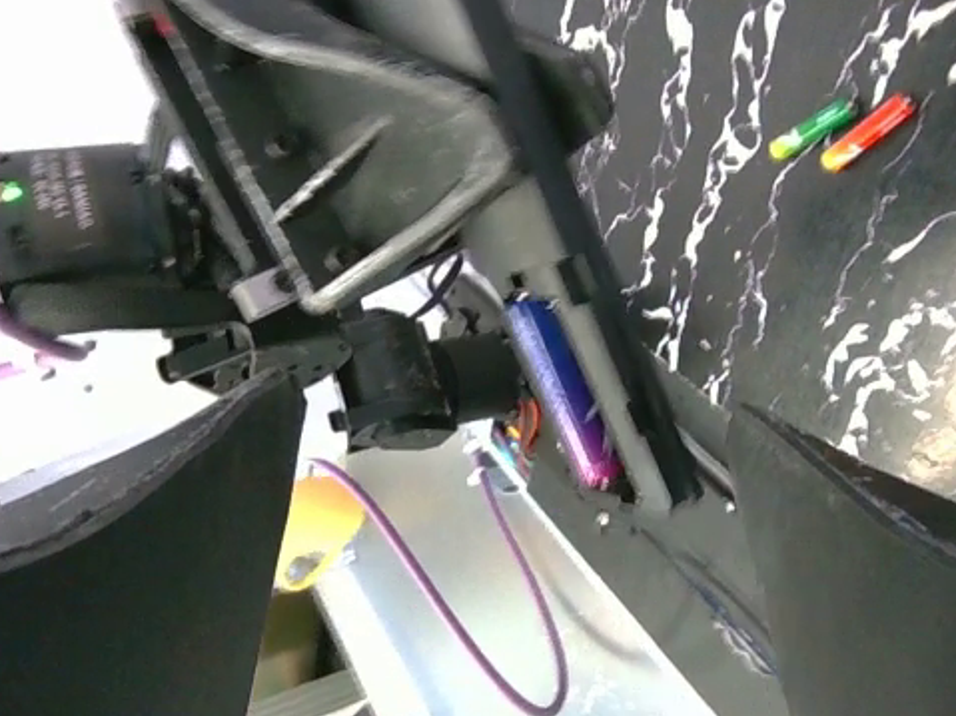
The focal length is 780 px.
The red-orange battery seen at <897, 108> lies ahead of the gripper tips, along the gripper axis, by 0.195 m.
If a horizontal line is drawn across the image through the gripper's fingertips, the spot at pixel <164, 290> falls above it.
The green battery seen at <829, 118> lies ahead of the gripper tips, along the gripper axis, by 0.213 m.
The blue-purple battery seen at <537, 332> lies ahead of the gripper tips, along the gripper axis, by 0.018 m.
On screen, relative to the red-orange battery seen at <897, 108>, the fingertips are lower.
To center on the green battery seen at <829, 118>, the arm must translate right.
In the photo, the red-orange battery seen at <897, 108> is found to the right of the gripper.
